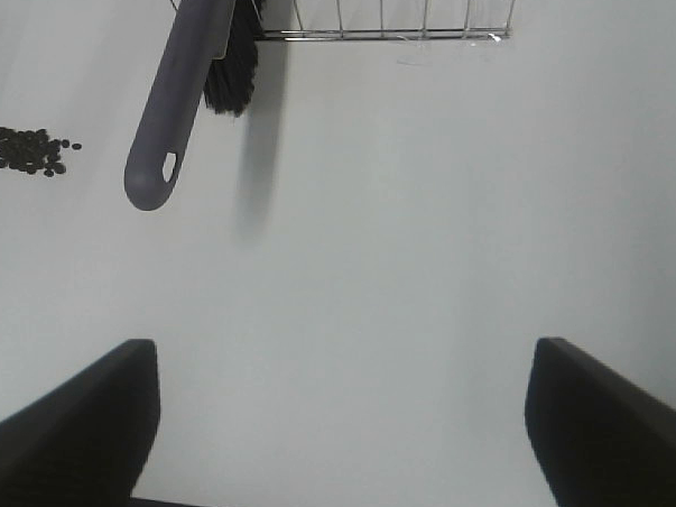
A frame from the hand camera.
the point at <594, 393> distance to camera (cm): 9.5
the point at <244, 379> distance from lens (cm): 44.8
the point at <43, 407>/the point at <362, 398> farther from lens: point at <362, 398>
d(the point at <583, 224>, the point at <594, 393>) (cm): 38.9
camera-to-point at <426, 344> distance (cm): 44.0
